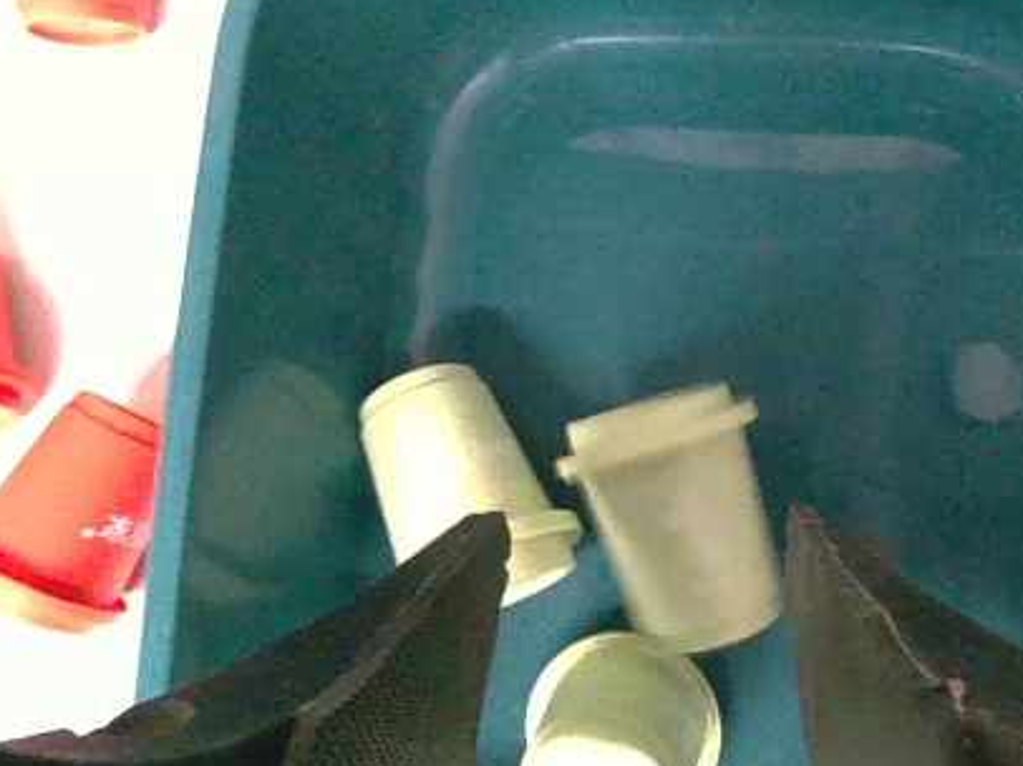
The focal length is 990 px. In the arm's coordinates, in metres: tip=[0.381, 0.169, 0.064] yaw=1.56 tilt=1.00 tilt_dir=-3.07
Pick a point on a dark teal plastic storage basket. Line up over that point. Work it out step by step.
Dark teal plastic storage basket: pixel (948, 132)
Where the gripper would land: (627, 541)
Offset right in the image ≈ 0.060 m
Offset up in the image ≈ 0.081 m
Image right, in the arm's axes = (cos(yaw), sin(yaw)) = (cos(1.56), sin(1.56)) = (0.011, 1.000)
Image up, in the arm's axes = (-sin(yaw), cos(yaw)) = (-1.000, 0.011)
Move = offset right × image right + offset up × image up = 0.060 × (0.011, 1.000) + 0.081 × (-1.000, 0.011) = (-0.080, 0.061) m
New position = tip + move = (0.381, 0.169) + (-0.080, 0.061) = (0.301, 0.230) m
Distance to move = √((-0.080)² + 0.061²) = 0.101 m
Lined up to begin with (within 0.02 m)? 0.101 ≥ 0.02, so no
